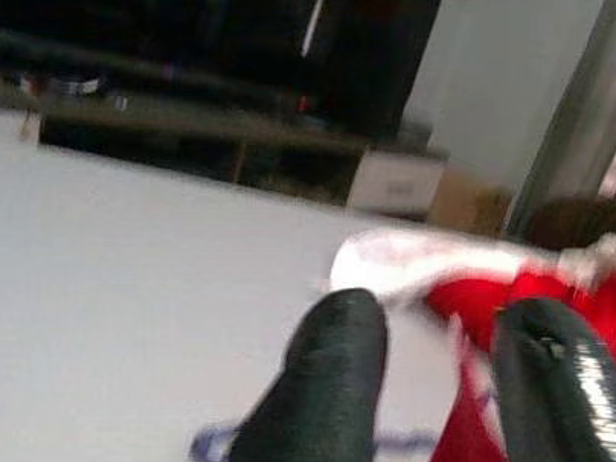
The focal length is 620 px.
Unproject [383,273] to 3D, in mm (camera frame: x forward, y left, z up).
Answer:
(557, -69, -39)

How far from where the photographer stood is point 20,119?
4.067ft

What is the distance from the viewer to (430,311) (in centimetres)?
53.2

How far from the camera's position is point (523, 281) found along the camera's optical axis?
19.81 inches

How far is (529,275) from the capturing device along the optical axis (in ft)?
1.694

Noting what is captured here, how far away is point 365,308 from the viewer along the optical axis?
9.5cm

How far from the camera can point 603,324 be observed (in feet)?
1.566

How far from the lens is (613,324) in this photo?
48.3 centimetres

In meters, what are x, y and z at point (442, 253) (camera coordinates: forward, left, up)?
(0.581, -0.129, -0.022)

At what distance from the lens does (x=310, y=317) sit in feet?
0.318

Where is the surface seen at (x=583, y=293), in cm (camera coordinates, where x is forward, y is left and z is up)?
(51.6, -24.2, -5.5)

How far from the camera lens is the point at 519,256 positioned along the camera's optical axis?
0.611m

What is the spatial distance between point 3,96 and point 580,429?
1.309 metres

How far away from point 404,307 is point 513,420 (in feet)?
1.530
